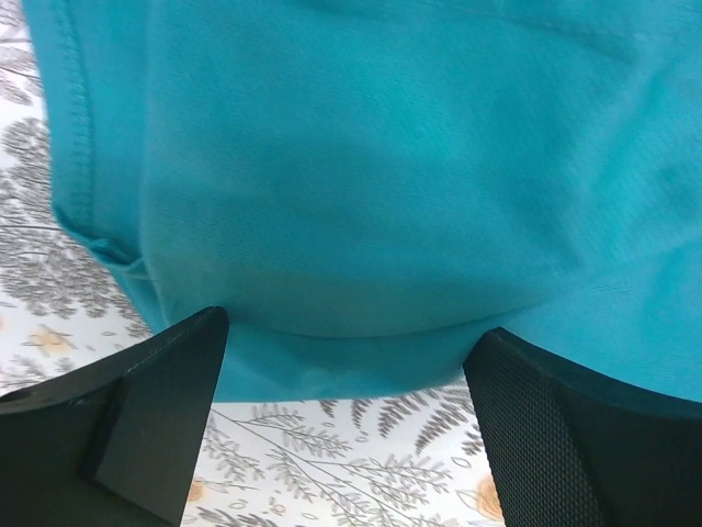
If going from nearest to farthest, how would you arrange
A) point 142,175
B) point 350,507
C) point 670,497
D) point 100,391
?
point 670,497, point 100,391, point 142,175, point 350,507

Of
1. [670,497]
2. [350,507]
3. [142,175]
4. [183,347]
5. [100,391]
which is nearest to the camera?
[670,497]

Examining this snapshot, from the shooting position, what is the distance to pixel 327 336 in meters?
0.152

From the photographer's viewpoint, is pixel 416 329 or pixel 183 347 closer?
pixel 183 347

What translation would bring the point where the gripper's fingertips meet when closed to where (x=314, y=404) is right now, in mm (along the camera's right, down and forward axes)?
(-11, 41, 37)

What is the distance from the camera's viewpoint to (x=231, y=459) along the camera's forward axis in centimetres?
21.1

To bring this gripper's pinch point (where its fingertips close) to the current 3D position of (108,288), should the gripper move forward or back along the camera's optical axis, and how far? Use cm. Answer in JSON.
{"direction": "forward", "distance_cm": 2.1}

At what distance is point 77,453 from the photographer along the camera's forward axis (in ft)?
0.228

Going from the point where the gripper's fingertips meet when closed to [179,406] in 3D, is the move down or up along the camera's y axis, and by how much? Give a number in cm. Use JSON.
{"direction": "down", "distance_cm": 1.8}

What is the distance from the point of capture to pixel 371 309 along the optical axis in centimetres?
14.3

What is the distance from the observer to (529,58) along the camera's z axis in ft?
0.370

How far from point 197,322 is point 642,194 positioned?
136mm

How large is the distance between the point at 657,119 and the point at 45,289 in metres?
0.221

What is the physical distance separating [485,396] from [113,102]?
0.468 ft

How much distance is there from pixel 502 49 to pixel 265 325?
4.44 inches

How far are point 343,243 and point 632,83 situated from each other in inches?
3.52

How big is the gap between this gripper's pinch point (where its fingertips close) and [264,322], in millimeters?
26

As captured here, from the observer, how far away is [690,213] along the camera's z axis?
0.124 metres

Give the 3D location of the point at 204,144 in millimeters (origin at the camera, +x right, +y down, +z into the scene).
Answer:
(-41, -37, 129)

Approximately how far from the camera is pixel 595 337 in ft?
0.478

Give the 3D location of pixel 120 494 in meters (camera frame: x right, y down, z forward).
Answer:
(-0.043, 0.044, 0.082)

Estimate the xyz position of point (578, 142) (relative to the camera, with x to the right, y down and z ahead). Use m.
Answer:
(0.065, -0.035, 0.118)

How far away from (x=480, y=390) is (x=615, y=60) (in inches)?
3.75

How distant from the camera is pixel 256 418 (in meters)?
0.195

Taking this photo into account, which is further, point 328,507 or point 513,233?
point 328,507

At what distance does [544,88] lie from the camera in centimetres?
11.5

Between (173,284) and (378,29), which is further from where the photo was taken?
(173,284)
